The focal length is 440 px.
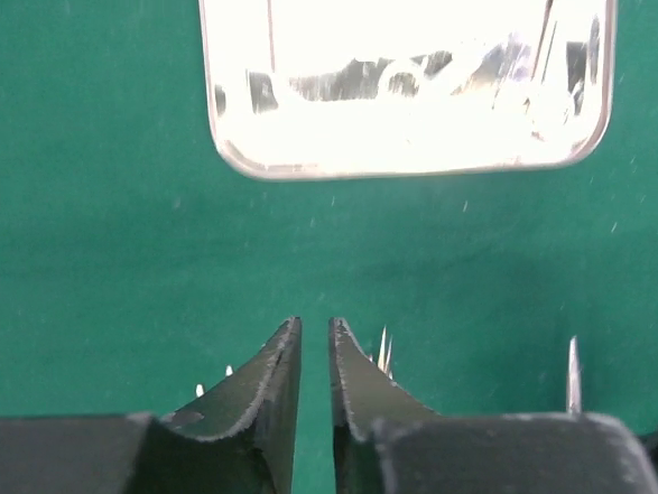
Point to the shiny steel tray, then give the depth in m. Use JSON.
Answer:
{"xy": [405, 78], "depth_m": 0.264}

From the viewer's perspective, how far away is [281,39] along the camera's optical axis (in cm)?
25.4

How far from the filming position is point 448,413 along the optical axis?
296mm

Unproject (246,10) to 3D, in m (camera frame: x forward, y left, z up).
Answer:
(0.249, 0.047, 0.135)

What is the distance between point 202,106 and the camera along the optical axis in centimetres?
25.5

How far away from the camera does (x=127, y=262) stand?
26.2 cm

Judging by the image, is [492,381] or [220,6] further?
[492,381]

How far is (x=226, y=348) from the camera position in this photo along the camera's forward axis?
27.6cm

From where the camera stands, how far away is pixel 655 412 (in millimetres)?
314

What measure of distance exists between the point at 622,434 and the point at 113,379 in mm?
292

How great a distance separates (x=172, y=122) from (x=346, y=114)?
102mm

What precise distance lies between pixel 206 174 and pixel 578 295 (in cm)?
25.8

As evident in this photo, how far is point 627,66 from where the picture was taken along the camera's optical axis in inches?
10.92

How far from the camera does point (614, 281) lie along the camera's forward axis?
0.295m

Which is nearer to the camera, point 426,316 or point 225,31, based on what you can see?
point 225,31

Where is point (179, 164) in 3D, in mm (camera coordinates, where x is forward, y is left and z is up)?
(257, 87, 48)

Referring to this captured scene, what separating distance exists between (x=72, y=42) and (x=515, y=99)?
0.857 feet

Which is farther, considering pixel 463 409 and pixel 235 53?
pixel 463 409
